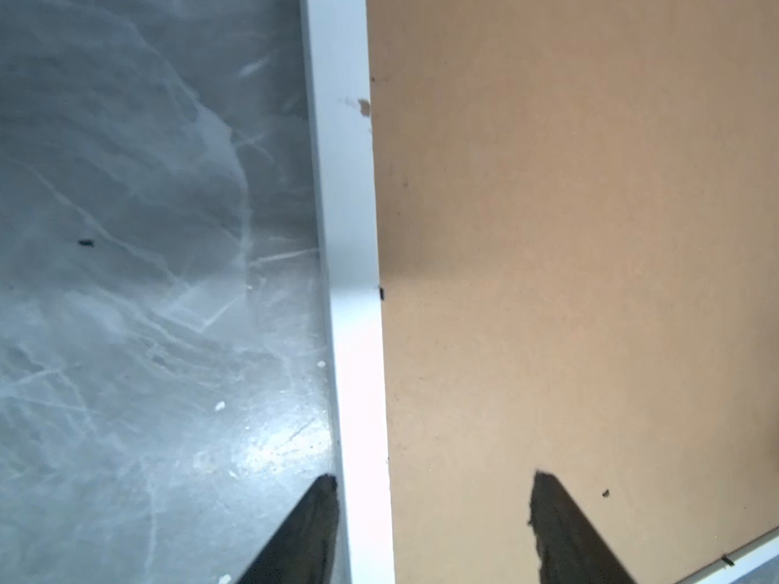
(1) Does the ray from the fingers go within 4.4 cm of the backing board at pixel (613, 229)?
Solution: no
(2) Robot self-check: advance 5.9 cm in gripper direction; still short of the backing board at pixel (613, 229)?
Solution: yes
